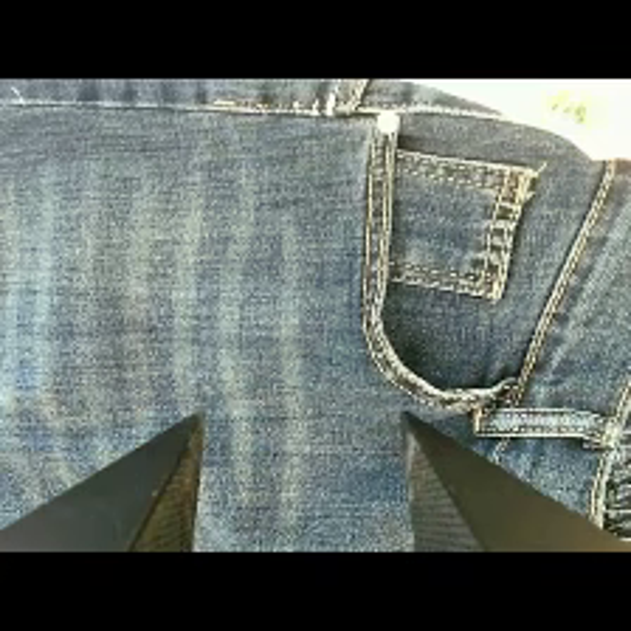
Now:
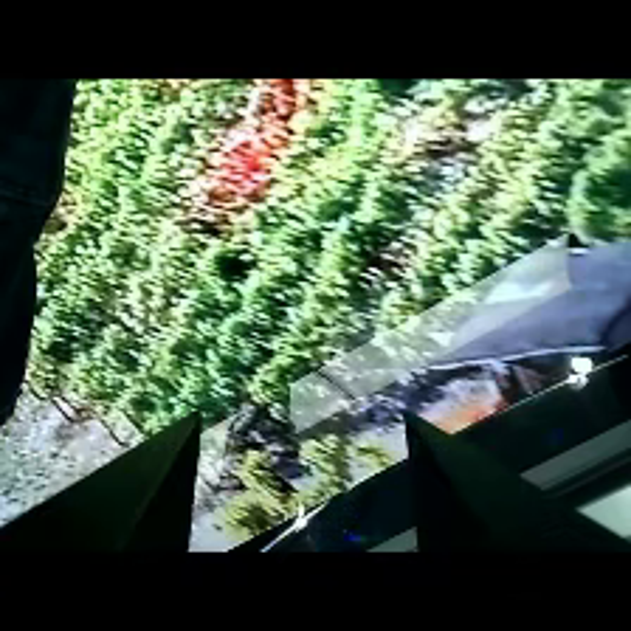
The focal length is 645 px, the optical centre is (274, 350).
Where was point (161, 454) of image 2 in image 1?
on the gripper
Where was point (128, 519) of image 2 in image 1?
on the gripper
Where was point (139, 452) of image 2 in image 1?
on the gripper
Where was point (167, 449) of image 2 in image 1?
on the gripper
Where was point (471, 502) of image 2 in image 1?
on the gripper
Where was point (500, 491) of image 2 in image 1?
on the gripper
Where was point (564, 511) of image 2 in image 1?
on the gripper
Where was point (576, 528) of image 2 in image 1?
on the gripper
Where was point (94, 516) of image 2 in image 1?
on the gripper
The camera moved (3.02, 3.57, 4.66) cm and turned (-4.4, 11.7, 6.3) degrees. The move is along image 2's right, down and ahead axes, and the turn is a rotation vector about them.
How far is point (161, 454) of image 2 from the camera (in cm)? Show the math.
Same point in image 1: it moves with the camera, so can't triangulate
Estimated depth ≈ 13.7 cm
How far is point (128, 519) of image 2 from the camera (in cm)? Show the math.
Same point in image 1: it moves with the camera, so can't triangulate
Estimated depth ≈ 11.4 cm
